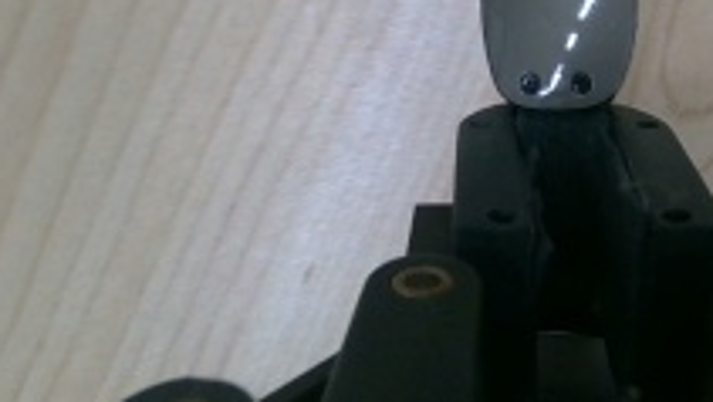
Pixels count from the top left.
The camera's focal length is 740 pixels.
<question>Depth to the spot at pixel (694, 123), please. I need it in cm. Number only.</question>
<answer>12.5</answer>
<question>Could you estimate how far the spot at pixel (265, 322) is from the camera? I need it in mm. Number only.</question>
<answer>154</answer>
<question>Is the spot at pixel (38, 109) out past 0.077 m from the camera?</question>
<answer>Yes.</answer>
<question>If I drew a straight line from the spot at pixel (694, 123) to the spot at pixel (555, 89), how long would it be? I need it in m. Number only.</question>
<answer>0.045</answer>
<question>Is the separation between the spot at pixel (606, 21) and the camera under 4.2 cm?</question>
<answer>No.</answer>
